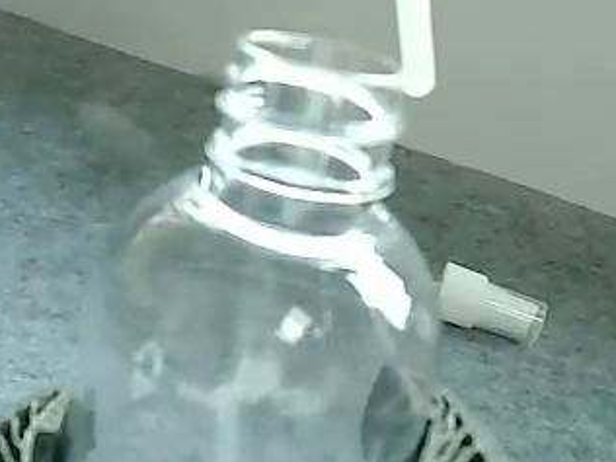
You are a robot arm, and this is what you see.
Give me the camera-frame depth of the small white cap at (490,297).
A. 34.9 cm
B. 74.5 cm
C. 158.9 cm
A.
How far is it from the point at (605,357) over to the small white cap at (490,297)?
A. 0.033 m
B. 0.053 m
B.
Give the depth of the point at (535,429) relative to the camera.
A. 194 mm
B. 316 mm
B.
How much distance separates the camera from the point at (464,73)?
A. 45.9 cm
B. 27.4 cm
A.
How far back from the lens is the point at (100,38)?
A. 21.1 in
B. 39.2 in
A.
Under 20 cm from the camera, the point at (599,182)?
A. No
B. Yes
A.
